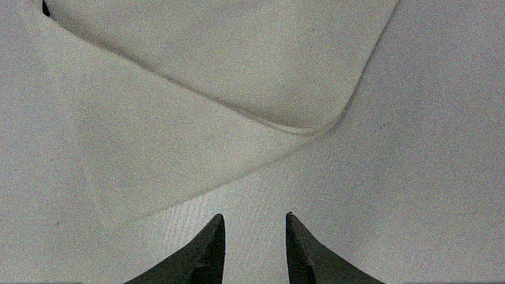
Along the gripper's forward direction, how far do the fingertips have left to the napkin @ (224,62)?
191 millimeters
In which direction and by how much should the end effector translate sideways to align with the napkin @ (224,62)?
26 millimeters to the left
